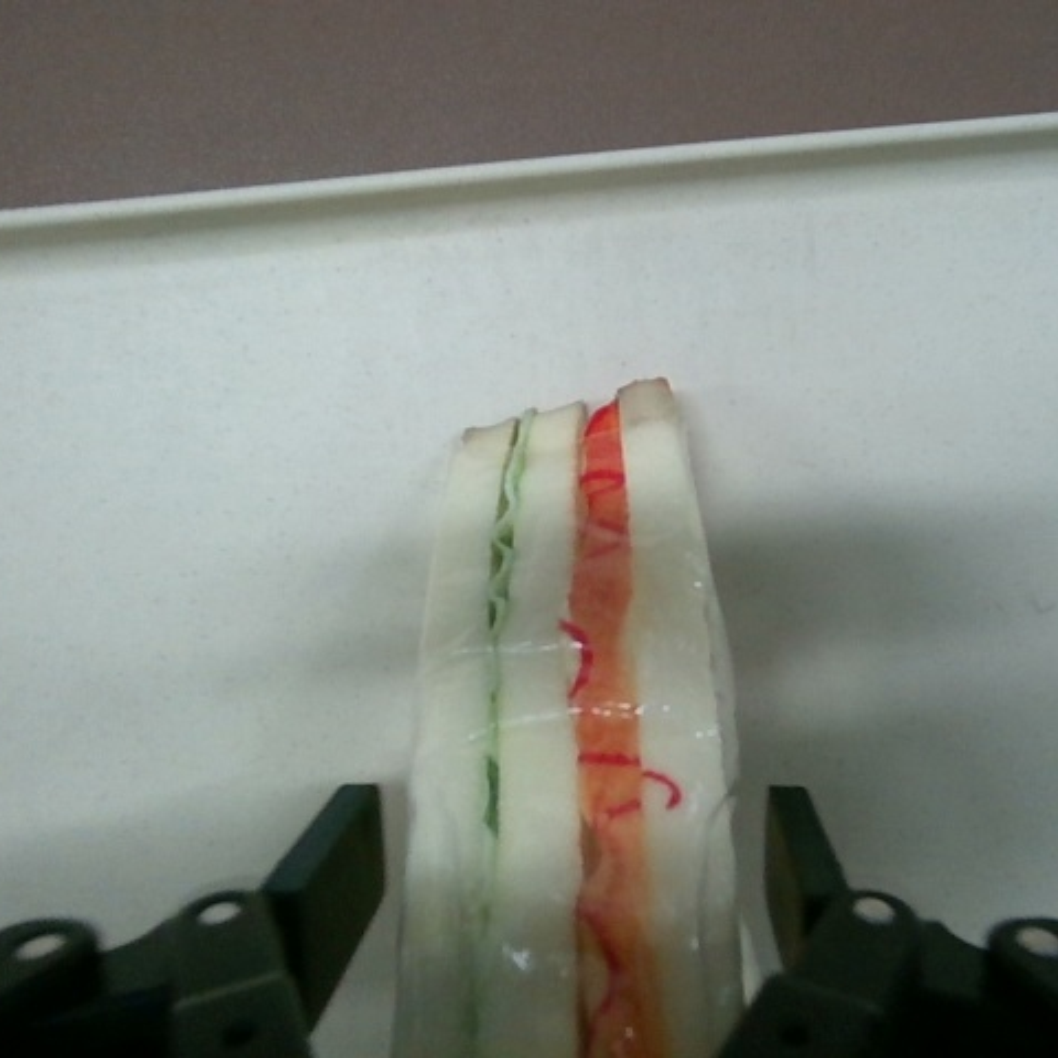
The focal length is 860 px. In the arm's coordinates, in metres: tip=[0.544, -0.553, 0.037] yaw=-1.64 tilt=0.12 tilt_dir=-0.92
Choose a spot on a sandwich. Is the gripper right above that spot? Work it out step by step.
Sandwich: pixel (571, 728)
Where the gripper would land: (579, 814)
Gap right in the picture: about -0.002 m
Gap up in the picture: about 0.029 m
Picture right, in the arm's axes = (cos(yaw), sin(yaw)) = (cos(-1.64), sin(-1.64)) = (-0.069, -0.998)
Picture up, in the arm's axes = (-sin(yaw), cos(yaw)) = (0.998, -0.069)
Move = gap right * picture right + gap up * picture up = -0.002 * (-0.069, -0.998) + 0.029 * (0.998, -0.069) = (0.029, 0.000) m
Goal = tip + move = (0.544, -0.553) + (0.029, 0.000) = (0.573, -0.553) m
Length of the move = sqrt(0.029^2 + 0.000^2) = 0.029 m
Lined up (within 0.02 m)? 0.029 >= 0.02, so no
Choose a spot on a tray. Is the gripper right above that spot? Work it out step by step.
Tray: pixel (1034, 329)
Where the gripper would land: (579, 814)
Gap right in the picture: about 0.106 m
Gap up in the picture: about 0.096 m
Picture right, in the arm's axes = (cos(yaw), sin(yaw)) = (cos(-1.64), sin(-1.64)) = (-0.069, -0.998)
Picture up, in the arm's axes = (-sin(yaw), cos(yaw)) = (0.998, -0.069)
Move = gap right * picture right + gap up * picture up = 0.106 * (-0.069, -0.998) + 0.096 * (0.998, -0.069) = (0.088, -0.112) m
Goal = tip + move = (0.544, -0.553) + (0.088, -0.112) = (0.632, -0.665) m
Length of the move = sqrt(0.088^2 + (-0.112)^2) = 0.142 m
Lined up (within 0.02 m)? 0.142 >= 0.02, so no
